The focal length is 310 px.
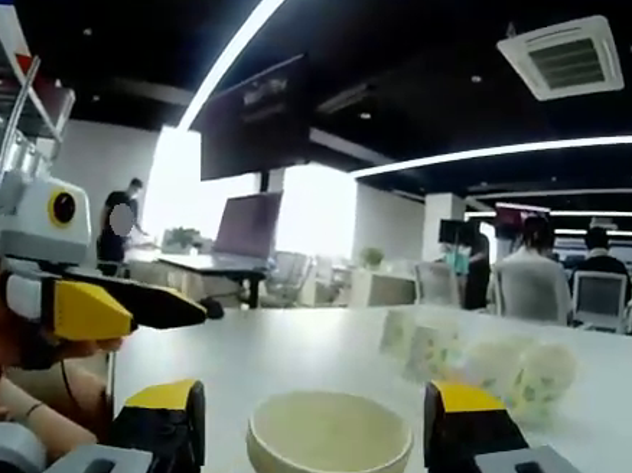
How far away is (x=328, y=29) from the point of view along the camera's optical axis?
7.775 feet

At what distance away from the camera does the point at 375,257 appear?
188.53 inches

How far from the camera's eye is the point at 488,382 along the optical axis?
10.39 inches

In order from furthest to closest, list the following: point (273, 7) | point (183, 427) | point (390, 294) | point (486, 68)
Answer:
1. point (390, 294)
2. point (486, 68)
3. point (273, 7)
4. point (183, 427)

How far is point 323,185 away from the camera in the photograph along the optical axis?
5860 mm

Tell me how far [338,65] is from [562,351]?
330.7cm

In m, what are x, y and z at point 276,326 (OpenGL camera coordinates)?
(-0.092, -0.211, -0.689)

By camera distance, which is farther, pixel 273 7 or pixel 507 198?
pixel 507 198

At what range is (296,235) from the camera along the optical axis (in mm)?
5527

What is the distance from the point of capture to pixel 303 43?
2.62m

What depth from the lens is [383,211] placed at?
20.445 feet

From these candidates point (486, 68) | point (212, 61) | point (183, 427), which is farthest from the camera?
point (212, 61)

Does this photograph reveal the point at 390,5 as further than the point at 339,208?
No

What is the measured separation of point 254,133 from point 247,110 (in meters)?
0.11

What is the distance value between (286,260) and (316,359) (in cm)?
295.9

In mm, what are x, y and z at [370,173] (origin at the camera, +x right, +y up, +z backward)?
(1042, 1213, -5751)

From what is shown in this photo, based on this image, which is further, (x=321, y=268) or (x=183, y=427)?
(x=321, y=268)

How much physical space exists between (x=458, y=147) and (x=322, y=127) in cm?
213.0

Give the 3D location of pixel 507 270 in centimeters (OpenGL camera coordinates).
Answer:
(99.0, -16.4, -135.4)

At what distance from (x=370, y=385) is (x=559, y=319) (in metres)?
1.31

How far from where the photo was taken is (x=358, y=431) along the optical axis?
0.13 meters

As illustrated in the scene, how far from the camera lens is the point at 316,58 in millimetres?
2829

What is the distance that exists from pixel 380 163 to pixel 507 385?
5398 millimetres
